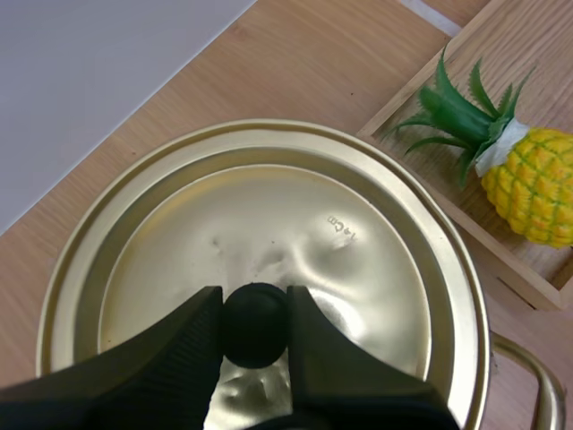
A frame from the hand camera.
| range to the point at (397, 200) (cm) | 14.0 |
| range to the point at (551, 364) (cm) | 21.5 |
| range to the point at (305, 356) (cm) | 7.2 |
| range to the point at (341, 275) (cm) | 14.3 |
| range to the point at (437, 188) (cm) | 23.7 |
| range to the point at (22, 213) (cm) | 26.0 |
